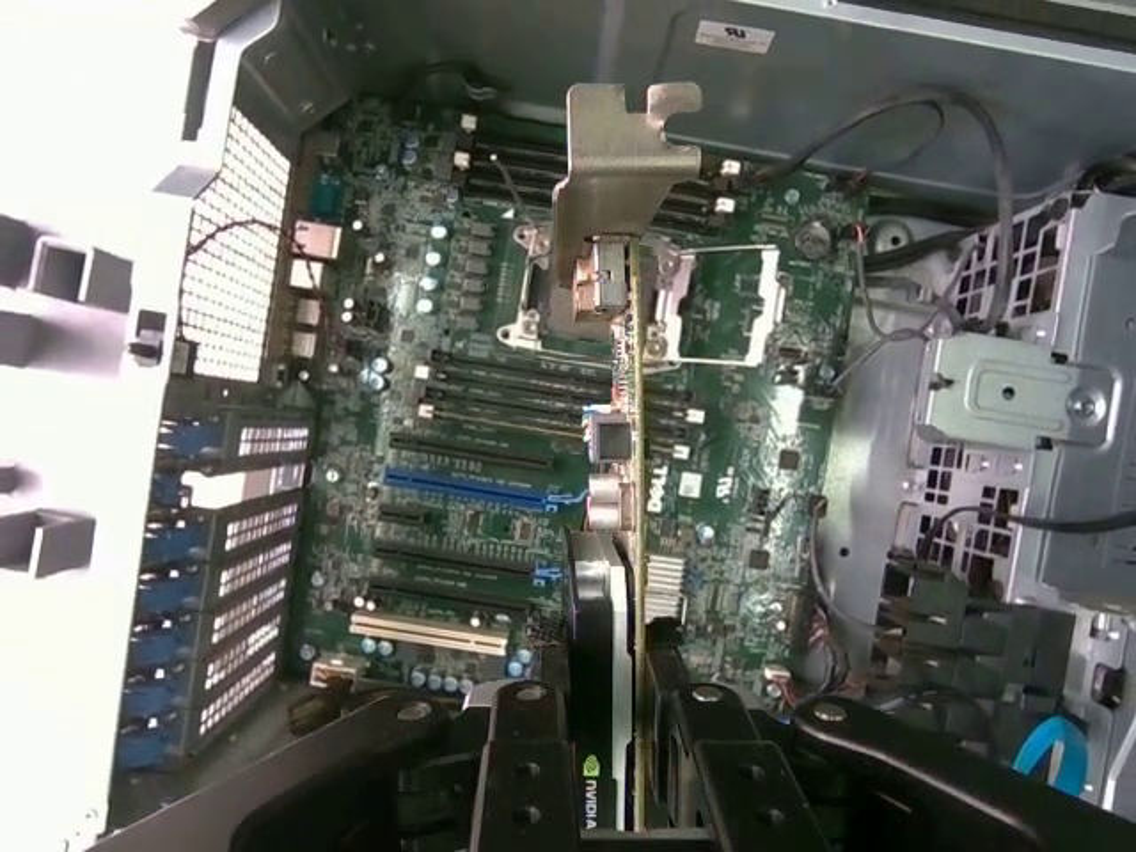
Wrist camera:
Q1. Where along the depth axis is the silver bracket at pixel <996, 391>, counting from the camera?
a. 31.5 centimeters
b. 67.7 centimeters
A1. a

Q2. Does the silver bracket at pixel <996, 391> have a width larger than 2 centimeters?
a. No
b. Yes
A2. b

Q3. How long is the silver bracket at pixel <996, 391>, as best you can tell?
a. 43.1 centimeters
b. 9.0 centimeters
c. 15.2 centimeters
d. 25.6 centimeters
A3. b

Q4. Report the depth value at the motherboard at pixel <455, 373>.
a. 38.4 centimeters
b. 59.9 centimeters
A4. a

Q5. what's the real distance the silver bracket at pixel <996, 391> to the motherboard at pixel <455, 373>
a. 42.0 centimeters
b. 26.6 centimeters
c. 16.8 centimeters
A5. b

